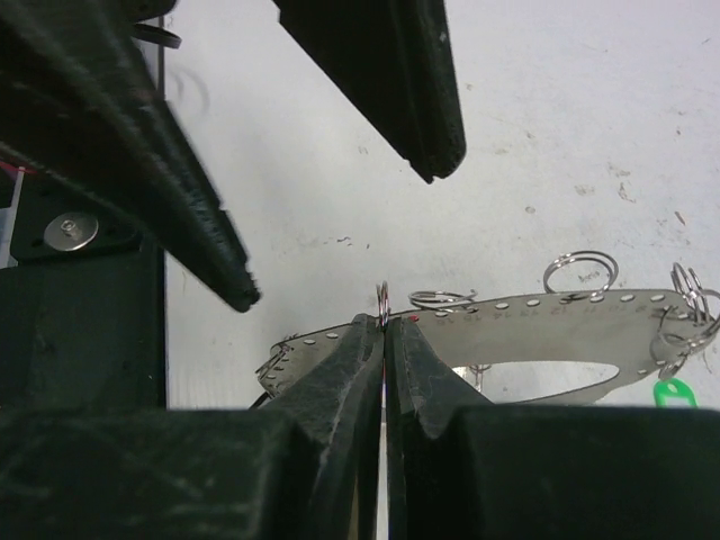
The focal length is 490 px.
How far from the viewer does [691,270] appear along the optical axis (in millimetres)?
305

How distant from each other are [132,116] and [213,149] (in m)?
0.297

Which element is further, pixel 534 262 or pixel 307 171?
pixel 307 171

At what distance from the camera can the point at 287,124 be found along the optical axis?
14.69 inches

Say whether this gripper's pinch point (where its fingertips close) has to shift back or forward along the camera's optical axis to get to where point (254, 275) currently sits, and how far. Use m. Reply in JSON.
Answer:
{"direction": "forward", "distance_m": 0.149}

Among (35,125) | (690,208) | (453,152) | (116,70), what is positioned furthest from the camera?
(690,208)

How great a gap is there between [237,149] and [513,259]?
208 mm

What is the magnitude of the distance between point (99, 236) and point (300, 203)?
0.123 m

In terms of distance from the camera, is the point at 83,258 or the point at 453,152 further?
the point at 83,258

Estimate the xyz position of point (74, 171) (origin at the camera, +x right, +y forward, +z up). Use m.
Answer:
(-0.055, 0.098, 0.019)

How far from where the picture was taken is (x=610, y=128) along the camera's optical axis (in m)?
0.381

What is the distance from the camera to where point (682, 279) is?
30.1cm

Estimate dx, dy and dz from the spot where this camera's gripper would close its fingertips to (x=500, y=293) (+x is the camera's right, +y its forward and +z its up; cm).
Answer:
(7.8, 14.5, 0.4)

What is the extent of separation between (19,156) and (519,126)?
0.352 m

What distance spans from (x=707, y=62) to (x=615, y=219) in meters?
0.248

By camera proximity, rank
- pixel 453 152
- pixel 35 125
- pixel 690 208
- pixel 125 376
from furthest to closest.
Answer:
pixel 690 208 → pixel 125 376 → pixel 453 152 → pixel 35 125

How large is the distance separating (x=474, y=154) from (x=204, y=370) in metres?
0.238

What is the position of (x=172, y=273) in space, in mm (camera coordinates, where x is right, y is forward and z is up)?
(-111, 298, -2)

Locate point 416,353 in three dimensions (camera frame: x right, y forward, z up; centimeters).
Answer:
(1.3, 10.9, -1.9)

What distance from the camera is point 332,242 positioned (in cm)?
31.3

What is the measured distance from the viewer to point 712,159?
364 mm

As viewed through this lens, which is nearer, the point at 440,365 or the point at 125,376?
the point at 440,365

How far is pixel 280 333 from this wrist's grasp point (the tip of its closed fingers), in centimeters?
13.8

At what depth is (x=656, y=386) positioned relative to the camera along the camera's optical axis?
0.260 meters

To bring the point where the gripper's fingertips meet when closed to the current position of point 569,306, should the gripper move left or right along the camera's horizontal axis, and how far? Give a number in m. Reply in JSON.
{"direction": "right", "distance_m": 0.058}

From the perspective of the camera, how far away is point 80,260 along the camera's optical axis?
300 mm

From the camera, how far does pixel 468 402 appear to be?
0.082m
